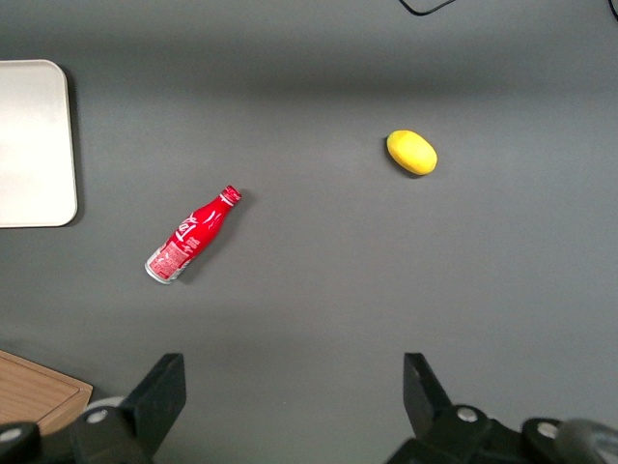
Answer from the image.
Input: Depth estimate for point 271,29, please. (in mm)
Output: 559
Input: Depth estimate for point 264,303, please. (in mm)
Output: 607
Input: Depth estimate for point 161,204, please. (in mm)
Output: 584
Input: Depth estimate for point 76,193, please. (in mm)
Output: 579
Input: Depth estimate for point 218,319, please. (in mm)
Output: 609
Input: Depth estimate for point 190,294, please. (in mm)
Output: 601
